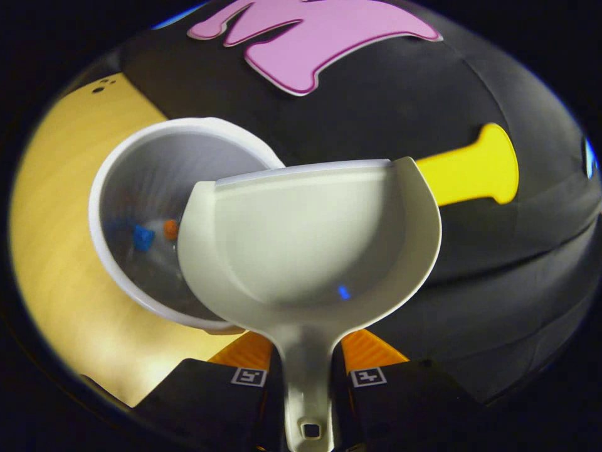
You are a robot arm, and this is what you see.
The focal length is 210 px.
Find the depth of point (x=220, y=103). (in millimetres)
368
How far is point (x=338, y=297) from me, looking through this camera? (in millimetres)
146
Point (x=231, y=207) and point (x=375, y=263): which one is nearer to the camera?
point (x=375, y=263)
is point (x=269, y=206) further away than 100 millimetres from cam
Yep
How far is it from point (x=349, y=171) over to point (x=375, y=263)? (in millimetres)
93
